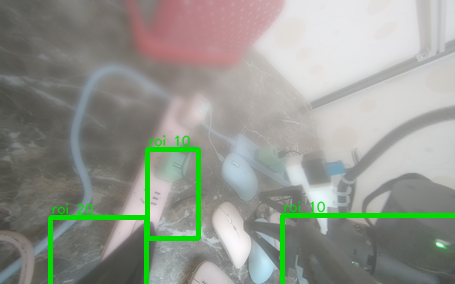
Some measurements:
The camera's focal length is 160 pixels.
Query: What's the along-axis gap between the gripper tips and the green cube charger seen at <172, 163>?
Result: Something like 9.5 cm.
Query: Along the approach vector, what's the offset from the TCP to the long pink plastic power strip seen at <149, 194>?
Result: Still 9.2 cm.
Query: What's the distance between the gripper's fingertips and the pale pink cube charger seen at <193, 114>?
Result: About 16.7 cm.
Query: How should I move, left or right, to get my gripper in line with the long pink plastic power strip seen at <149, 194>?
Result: Should be left.
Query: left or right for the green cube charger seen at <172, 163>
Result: The answer is left.
